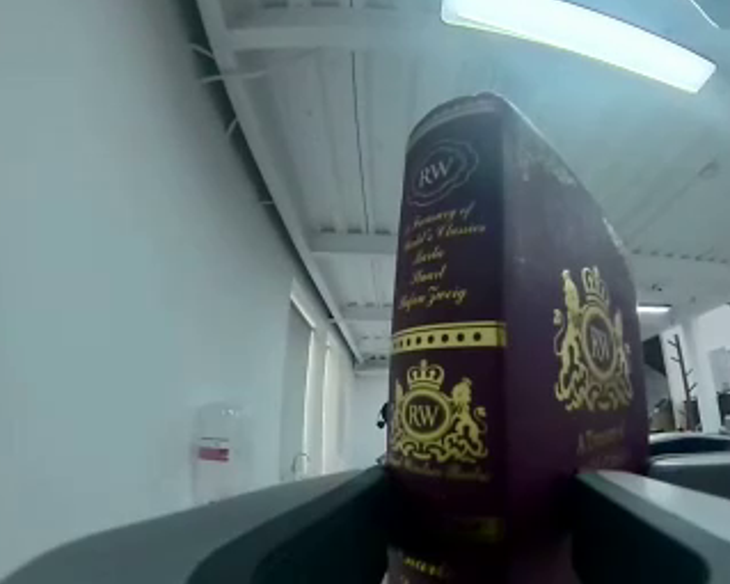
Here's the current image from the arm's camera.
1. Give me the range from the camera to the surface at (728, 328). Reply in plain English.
About 3.90 meters from the camera.
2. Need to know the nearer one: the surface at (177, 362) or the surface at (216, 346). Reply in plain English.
the surface at (177, 362)
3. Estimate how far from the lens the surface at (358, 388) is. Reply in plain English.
Maybe 5.90 meters.
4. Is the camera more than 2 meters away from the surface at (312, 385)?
yes
